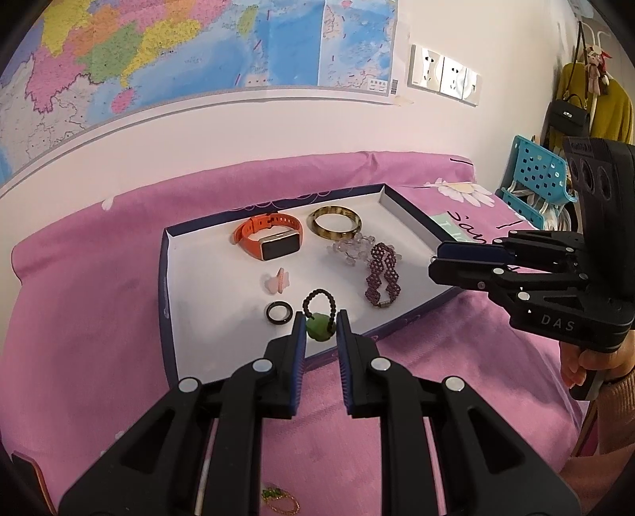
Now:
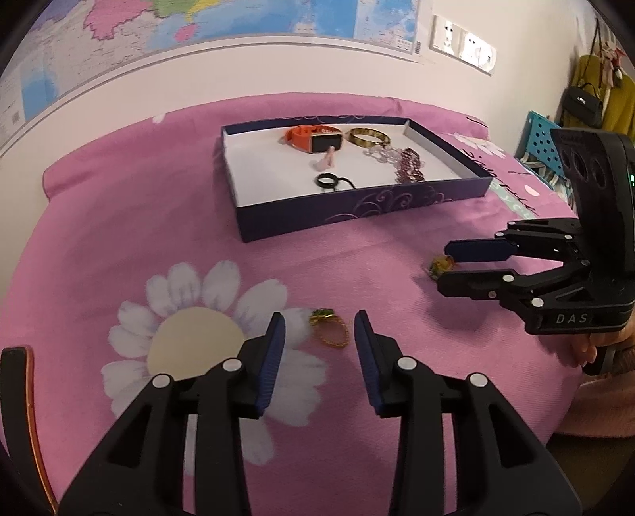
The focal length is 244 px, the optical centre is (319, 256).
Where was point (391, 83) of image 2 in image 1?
[364, 133]
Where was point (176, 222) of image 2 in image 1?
[127, 369]
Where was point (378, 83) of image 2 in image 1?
[348, 136]
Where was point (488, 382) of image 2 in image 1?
on the gripper
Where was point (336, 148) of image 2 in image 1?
[293, 252]
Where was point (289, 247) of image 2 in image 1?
hidden
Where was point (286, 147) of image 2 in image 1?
[237, 249]
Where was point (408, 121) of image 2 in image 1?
[383, 187]
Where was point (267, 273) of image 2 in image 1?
hidden
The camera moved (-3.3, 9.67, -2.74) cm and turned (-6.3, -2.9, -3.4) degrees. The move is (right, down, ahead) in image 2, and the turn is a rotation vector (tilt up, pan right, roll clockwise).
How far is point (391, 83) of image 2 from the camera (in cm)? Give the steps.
Same point in image 1: (364, 133)
Lens distortion: too large to triangulate
Depth by eye ≈ 38.2 cm
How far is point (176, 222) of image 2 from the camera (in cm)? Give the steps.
Same point in image 1: (127, 369)
Lens distortion: too large to triangulate
Depth by eye ≈ 18.3 cm
